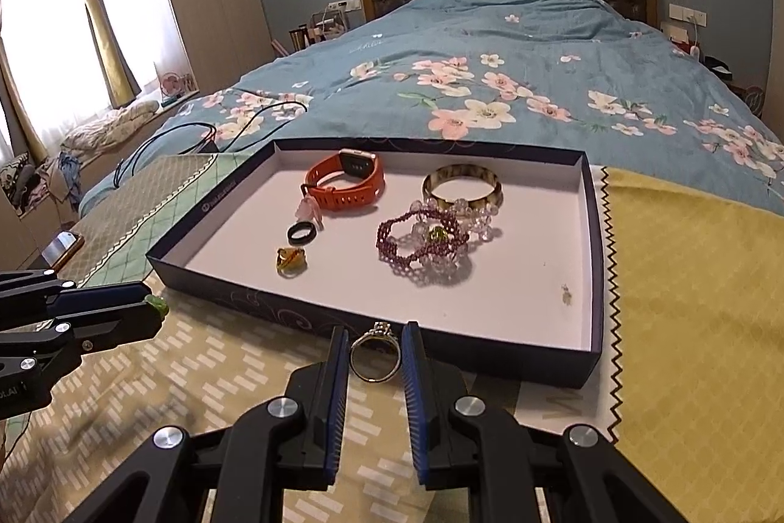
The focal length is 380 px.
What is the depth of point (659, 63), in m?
0.801
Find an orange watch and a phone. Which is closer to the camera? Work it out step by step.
Orange watch: pixel (365, 165), depth ≈ 31.6 cm
Phone: pixel (67, 243), depth ≈ 34.9 cm
Compare the depths: 31.6 < 34.9
Answer: orange watch
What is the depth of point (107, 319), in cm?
13.7
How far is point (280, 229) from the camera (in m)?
0.294
